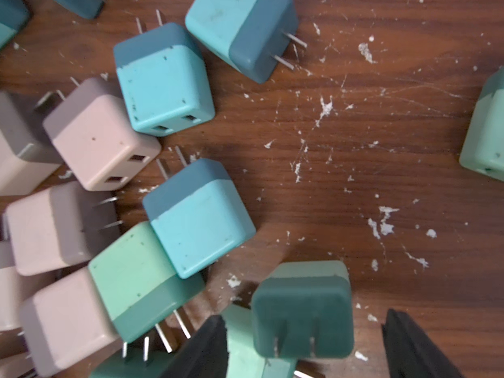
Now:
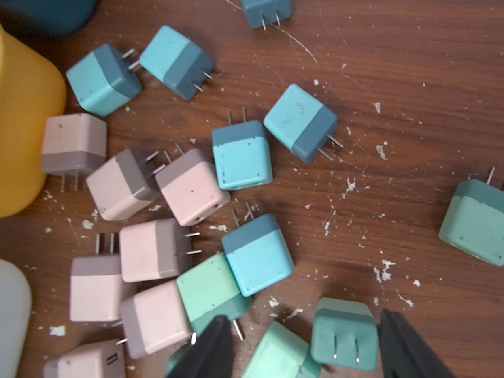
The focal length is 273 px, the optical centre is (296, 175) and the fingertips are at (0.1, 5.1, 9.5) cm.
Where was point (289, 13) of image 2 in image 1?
out of view
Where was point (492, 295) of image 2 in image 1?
out of view
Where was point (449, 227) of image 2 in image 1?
[476, 144]
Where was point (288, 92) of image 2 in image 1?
out of view
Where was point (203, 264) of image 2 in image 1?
[121, 239]
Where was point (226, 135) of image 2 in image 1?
[132, 50]
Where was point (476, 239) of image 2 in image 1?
out of view
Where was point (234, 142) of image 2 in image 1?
[145, 57]
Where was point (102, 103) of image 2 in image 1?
out of view
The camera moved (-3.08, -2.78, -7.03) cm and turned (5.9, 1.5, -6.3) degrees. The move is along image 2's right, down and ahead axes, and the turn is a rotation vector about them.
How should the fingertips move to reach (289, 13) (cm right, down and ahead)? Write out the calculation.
In image 1: out of view, so can't triangulate
Depth ≈ 25.9 cm
Right of the camera ≈ -0.7 cm
Down from the camera ≈ -14.4 cm
Offset = (right, down, depth) − fingertips = (-0.7, -14.4, 25.9) − (0.1, 5.1, 9.5) = (-0.8, -19.5, 16.4) cm
Between the fingers? no
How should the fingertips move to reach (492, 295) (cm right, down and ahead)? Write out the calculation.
In image 1: out of view, so can't triangulate
Depth ≈ 21.1 cm
Right of the camera ≈ 15.2 cm
Down from the camera ≈ 8.7 cm
Offset = (right, down, depth) − fingertips = (15.2, 8.7, 21.1) − (0.1, 5.1, 9.5) = (15.1, 3.6, 11.6) cm
Between the fingers? no
